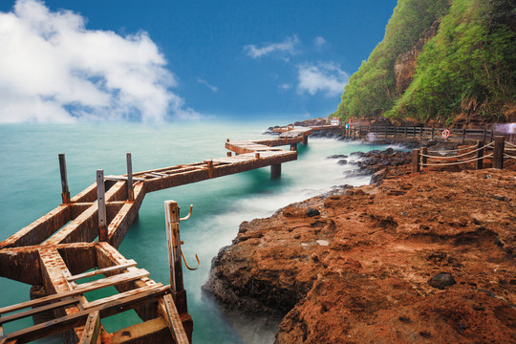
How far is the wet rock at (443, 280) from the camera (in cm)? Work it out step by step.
Endpoints: (430, 285), (452, 275)
True size ~ 32.8 cm
Size in pixels = sqrt((452 - 430)**2 + (285 - 275)**2) = 24 px
Focal length ~ 300 px
Distance = focal length * true size / size in pixels = 300 * 32.8 / 24 = 410.0 cm
